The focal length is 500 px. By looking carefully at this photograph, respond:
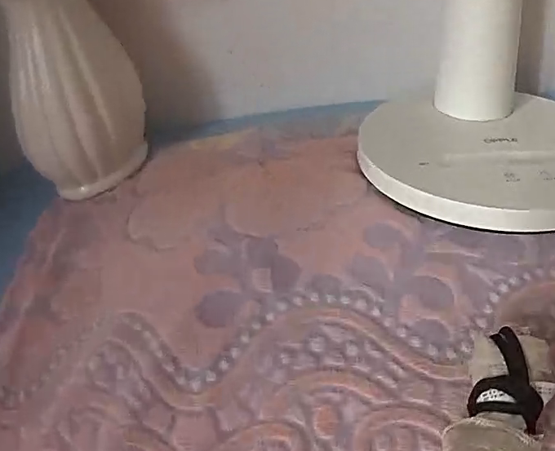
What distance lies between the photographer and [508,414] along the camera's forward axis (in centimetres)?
13.0

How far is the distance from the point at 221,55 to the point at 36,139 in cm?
13.7

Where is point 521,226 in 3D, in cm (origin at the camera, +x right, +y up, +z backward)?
(10.6, 0.2, -20.2)

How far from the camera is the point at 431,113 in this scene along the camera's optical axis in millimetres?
286

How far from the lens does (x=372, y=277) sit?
0.681 ft

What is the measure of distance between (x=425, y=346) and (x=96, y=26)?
0.27m

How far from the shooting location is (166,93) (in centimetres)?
36.3

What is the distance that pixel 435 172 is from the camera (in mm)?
231

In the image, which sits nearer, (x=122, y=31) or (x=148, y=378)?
(x=148, y=378)

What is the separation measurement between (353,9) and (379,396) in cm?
25.4

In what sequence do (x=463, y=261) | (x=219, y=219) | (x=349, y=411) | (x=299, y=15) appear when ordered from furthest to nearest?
(x=299, y=15), (x=219, y=219), (x=463, y=261), (x=349, y=411)

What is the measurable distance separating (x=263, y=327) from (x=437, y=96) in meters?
0.18

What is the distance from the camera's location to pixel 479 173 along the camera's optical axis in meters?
0.23

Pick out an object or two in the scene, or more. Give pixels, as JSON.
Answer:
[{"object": "black band", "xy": [517, 371]}]

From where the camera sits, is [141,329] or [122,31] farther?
[122,31]

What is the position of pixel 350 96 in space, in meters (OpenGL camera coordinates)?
(0.049, 0.095, -0.357)

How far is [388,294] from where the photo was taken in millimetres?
199

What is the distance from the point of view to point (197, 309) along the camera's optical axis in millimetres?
212
